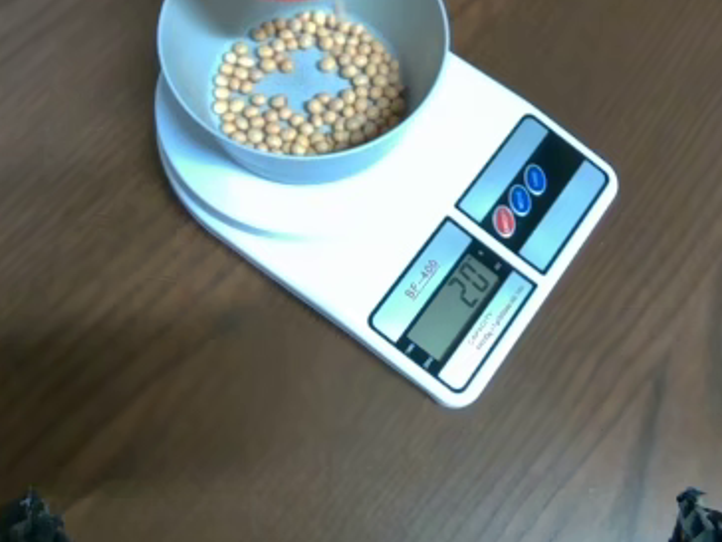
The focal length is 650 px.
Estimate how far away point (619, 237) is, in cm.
34.0
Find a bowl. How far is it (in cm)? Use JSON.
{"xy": [211, 14], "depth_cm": 29.1}
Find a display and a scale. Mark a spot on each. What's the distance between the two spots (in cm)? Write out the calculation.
Display: pixel (471, 284), depth ≈ 30.8 cm
Scale: pixel (421, 249), depth ≈ 30.8 cm
Offset in the image plane ≈ 2.9 cm
Depth offset = 30.8 - 30.8 = 0.0 cm
Straight-line distance = √(offset in the image plane² + depth offset²) = √(2.9² + 0.0²) = 2.9 cm
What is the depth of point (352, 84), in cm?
30.0
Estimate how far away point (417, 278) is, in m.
0.305
